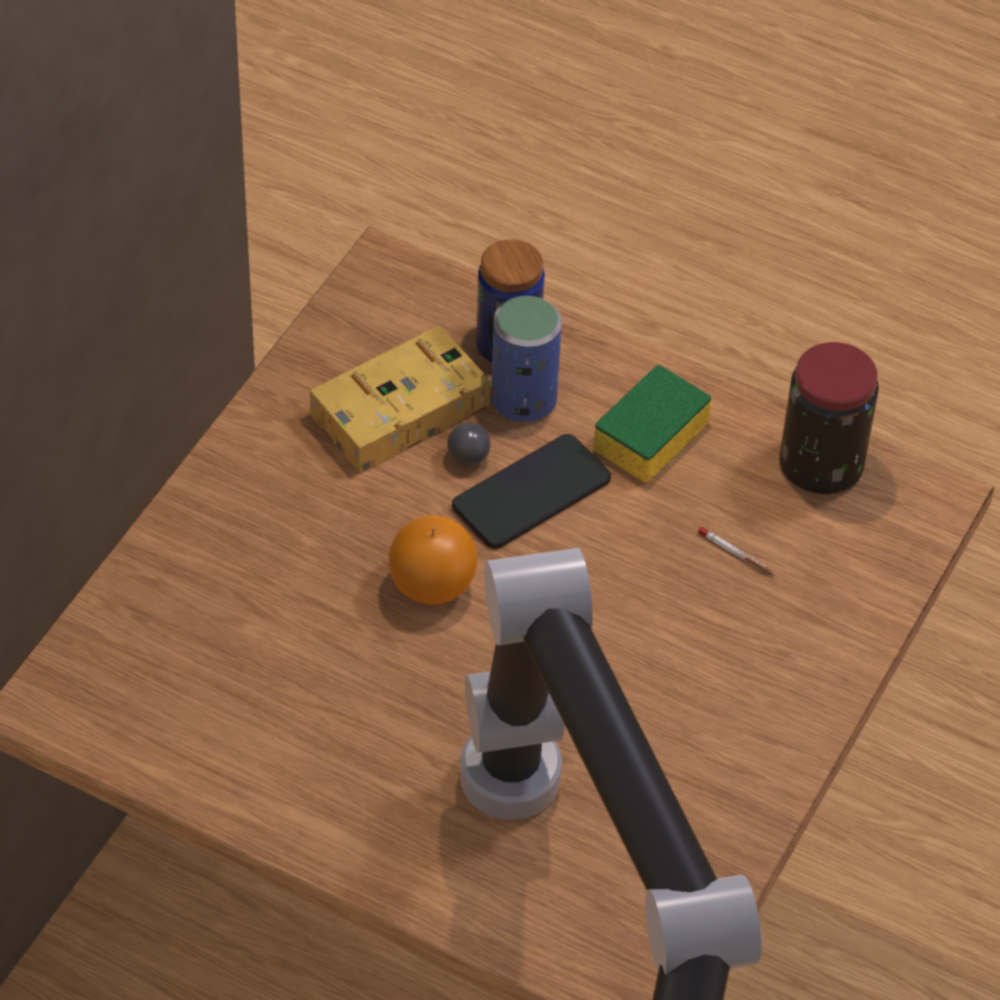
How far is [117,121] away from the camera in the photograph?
2.954 meters

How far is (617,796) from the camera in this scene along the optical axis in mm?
2392

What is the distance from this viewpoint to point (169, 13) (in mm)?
2963

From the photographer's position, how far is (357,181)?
4397mm

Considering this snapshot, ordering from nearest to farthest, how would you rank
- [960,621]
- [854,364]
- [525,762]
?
1. [525,762]
2. [854,364]
3. [960,621]

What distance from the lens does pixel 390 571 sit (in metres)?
2.886

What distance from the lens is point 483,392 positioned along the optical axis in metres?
3.041

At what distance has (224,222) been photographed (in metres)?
3.279

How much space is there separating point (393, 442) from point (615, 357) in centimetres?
26.0

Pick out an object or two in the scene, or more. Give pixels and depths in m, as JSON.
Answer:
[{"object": "sponge", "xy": [652, 423], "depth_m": 3.003}, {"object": "phone", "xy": [531, 491], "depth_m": 2.988}]

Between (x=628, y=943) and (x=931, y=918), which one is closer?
(x=628, y=943)

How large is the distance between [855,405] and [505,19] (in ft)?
6.084

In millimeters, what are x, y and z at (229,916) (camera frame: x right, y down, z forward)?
(-320, 492, 3636)

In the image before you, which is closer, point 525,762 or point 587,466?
point 525,762

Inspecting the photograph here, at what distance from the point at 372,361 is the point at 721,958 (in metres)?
0.900

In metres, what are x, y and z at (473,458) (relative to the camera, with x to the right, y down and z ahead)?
(-0.026, -0.040, 2.990)

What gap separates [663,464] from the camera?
301.6 centimetres

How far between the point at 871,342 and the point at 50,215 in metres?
1.623
